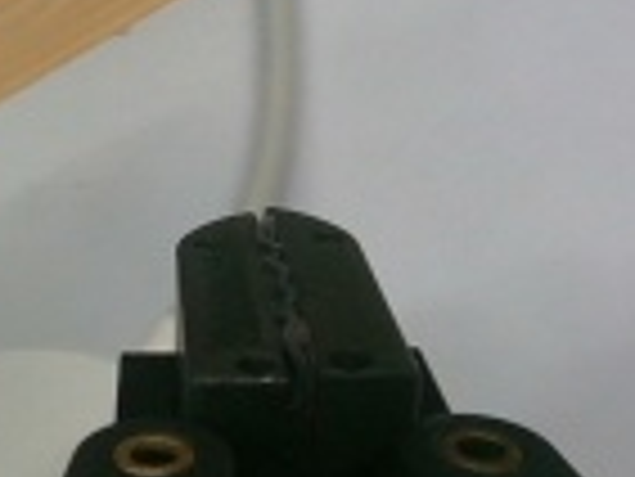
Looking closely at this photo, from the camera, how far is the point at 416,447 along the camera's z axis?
0.256 feet

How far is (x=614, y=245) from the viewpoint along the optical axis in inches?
7.13

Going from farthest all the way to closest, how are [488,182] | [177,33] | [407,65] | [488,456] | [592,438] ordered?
[177,33] > [407,65] > [488,182] > [592,438] > [488,456]

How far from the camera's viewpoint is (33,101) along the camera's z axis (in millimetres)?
251

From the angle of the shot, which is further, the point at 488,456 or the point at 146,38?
the point at 146,38

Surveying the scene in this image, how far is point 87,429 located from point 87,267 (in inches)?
2.72

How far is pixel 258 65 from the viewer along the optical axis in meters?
0.23

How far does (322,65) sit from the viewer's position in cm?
23.1

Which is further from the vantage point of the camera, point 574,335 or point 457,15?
point 457,15

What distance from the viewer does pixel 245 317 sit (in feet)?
0.29

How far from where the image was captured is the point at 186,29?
25.2 cm

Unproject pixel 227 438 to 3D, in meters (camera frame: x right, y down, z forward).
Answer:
(-0.008, 0.017, 0.080)

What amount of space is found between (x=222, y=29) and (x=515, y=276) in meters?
0.11

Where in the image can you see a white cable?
(272, 65)

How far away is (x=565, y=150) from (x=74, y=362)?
102 mm

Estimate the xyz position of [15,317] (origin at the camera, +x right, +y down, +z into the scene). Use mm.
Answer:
(-66, 17, 206)

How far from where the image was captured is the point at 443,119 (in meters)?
0.21
